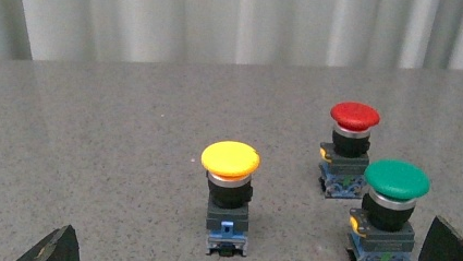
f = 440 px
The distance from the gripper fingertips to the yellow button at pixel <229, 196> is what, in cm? 18.8
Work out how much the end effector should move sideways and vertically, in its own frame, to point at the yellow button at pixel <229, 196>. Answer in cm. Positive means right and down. 0.6, 10.7
